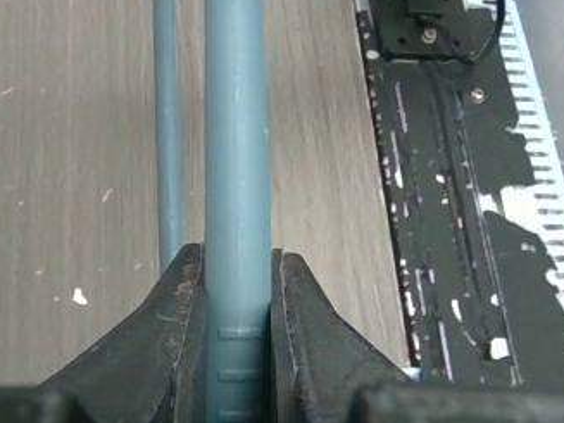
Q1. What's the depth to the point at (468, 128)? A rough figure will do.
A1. Around 52 centimetres.

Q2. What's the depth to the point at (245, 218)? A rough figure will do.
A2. Around 12 centimetres.

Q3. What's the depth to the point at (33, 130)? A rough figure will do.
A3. Around 46 centimetres.

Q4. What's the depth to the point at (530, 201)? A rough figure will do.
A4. Around 51 centimetres.

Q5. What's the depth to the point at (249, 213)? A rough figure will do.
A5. Around 12 centimetres.

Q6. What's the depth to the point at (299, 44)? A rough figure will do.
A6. Around 52 centimetres.

